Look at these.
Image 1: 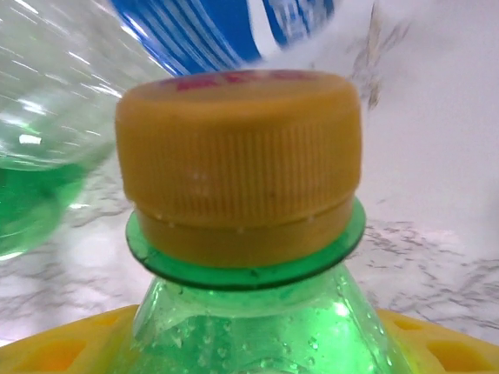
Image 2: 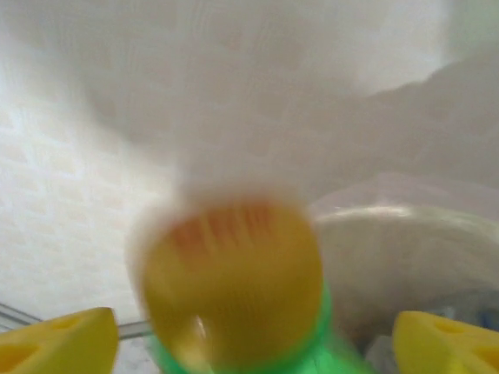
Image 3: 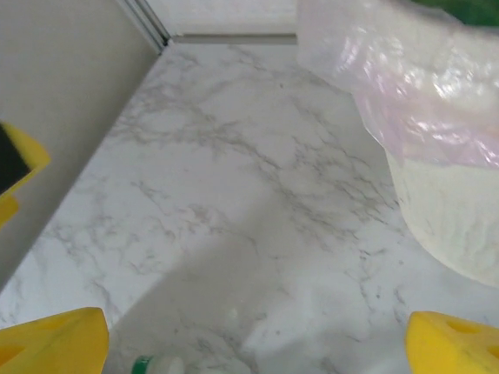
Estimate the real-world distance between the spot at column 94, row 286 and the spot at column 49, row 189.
Around 28.5 cm

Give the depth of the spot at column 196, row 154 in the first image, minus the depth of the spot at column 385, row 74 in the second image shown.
-20.5 cm

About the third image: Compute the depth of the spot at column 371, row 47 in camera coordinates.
Around 13.0 cm

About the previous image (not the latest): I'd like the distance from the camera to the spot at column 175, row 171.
Around 35.8 cm

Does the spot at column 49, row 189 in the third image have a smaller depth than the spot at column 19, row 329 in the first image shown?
No

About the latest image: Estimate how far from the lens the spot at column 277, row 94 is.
Around 55.6 cm

